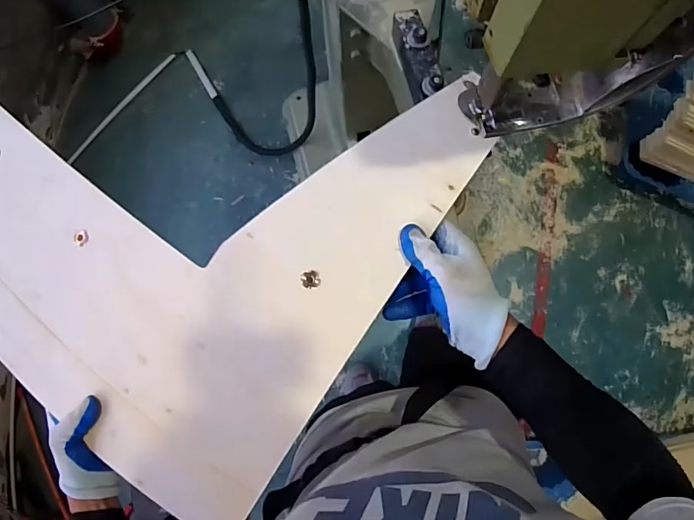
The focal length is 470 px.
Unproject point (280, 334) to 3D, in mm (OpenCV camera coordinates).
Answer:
(-61, 66, 422)

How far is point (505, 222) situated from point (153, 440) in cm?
130.9

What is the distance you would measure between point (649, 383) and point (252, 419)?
4.872ft

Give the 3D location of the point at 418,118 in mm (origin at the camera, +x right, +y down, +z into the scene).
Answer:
(68, -142, 456)

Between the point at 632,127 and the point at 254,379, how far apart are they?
159.5cm

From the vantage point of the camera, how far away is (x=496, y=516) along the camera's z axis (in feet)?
0.875

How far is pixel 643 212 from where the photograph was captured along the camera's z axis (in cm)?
144.9

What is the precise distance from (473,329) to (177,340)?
27.2cm

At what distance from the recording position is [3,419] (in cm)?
139.8

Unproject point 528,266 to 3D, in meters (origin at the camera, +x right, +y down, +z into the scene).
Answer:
(0.575, 0.013, 1.429)

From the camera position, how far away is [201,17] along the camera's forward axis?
1.615m

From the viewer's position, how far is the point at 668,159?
49.03 inches

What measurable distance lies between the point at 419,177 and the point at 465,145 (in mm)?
60

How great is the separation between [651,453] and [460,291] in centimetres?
22.6

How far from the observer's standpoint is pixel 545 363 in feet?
1.202

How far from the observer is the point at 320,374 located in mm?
415

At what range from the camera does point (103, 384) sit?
0.413 metres

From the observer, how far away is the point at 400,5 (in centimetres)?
65.2
